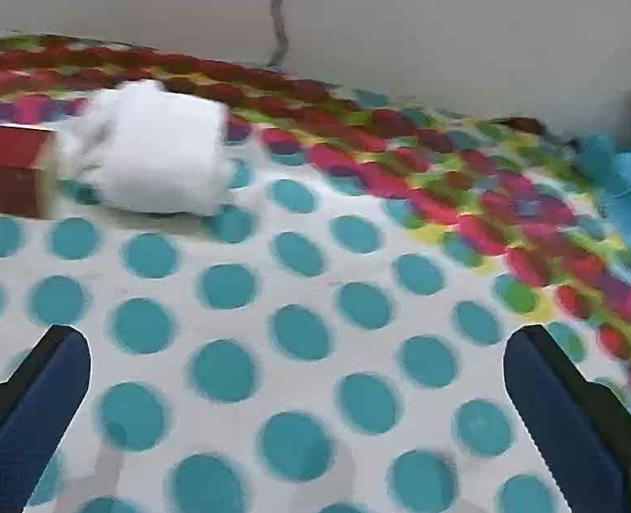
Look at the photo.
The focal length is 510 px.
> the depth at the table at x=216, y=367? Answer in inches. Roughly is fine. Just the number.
7
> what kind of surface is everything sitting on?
a polka-dot covering
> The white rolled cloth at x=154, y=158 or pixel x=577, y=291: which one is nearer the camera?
white rolled cloth at x=154, y=158
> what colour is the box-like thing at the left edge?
dark red
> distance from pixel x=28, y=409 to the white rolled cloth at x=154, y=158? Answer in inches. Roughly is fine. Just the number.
5
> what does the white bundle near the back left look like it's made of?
It looks like soft fabric.
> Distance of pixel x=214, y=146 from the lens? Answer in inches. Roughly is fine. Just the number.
8
